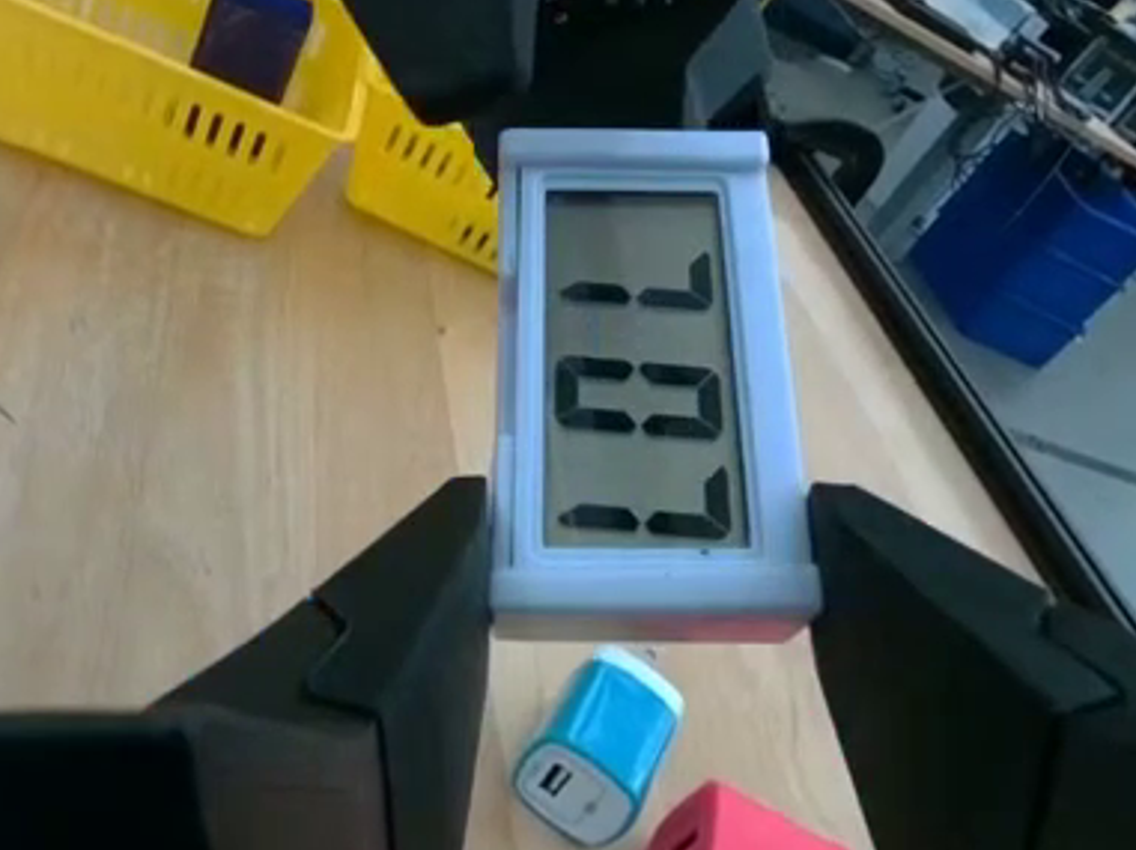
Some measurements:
**Question:** wondering how long the blue-and-white plug is
(in millimetres)
**Answer:** 43

**Question:** I'm wondering whether the blue-and-white plug is less wide than 10mm. (Y/N)
**Answer:** N

**Question:** How far back from the lens is the blue-and-white plug in millimetres?
**Answer:** 220

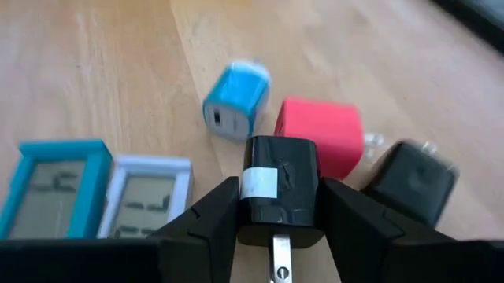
**Question:** How far back from the lens is the teal-framed display in millimetres?
**Answer:** 103

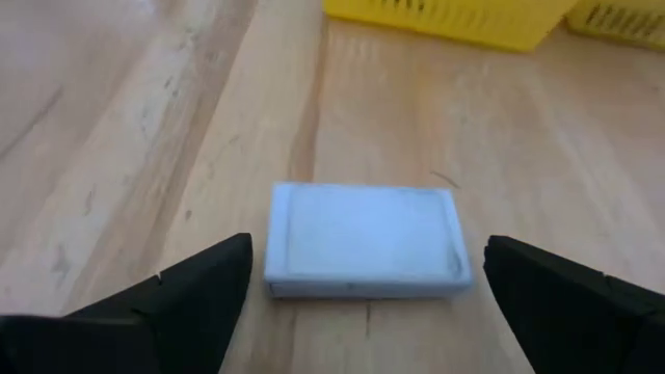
**Question:** How far back from the lens is the white block in millimetres?
**Answer:** 103

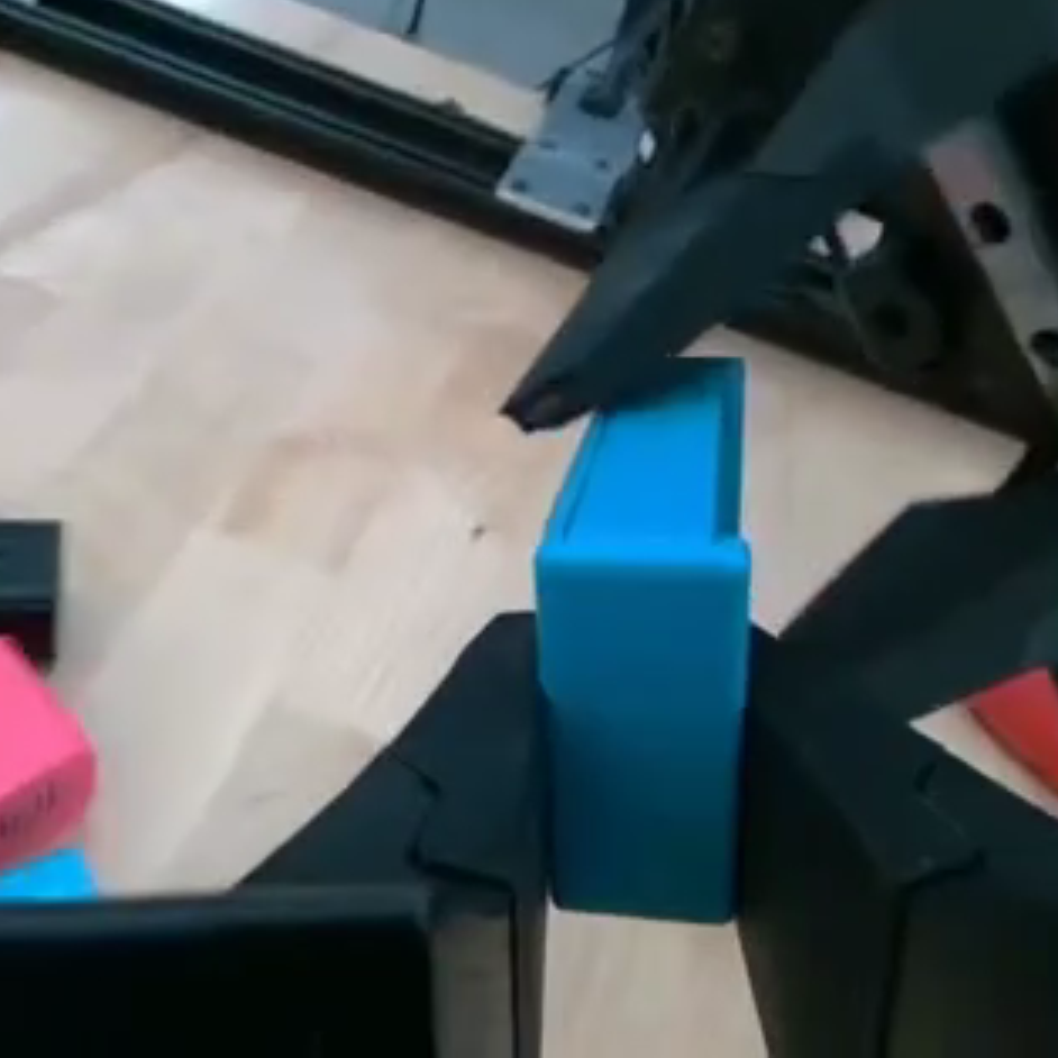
**Question:** How far back from the lens is the dark blue block near column 648, row 550 in millimetres?
**Answer:** 81

